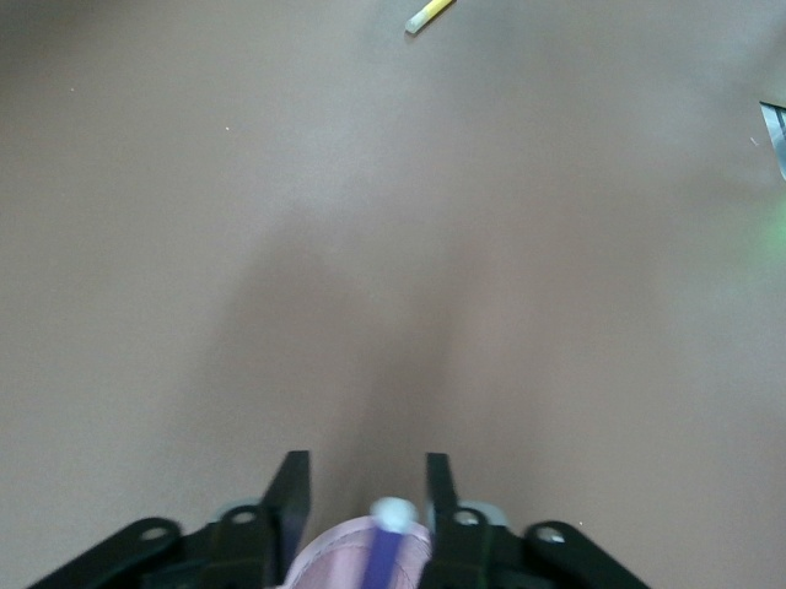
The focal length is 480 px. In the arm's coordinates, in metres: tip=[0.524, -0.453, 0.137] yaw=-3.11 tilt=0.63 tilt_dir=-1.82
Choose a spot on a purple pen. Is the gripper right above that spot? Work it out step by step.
Purple pen: pixel (391, 546)
Spot straight below the gripper: (335, 518)
Offset right in the picture ≈ 0.021 m
Offset up in the picture ≈ -0.019 m
Picture right, in the arm's axes = (cos(yaw), sin(yaw)) = (cos(-3.11), sin(-3.11)) = (-1.000, -0.032)
Picture up, in the arm's axes = (-sin(yaw), cos(yaw)) = (0.032, -1.000)
Move = offset right * picture right + offset up * picture up = 0.021 * (-1.000, -0.032) + (-0.019) * (0.032, -1.000) = (-0.022, 0.018) m
Target = tip + move = (0.524, -0.453) + (-0.022, 0.018) = (0.502, -0.435) m
Distance to move = sqrt((-0.022)^2 + 0.018^2) = 0.028 m
Lined up (within 0.02 m)? 0.028 >= 0.02, so no
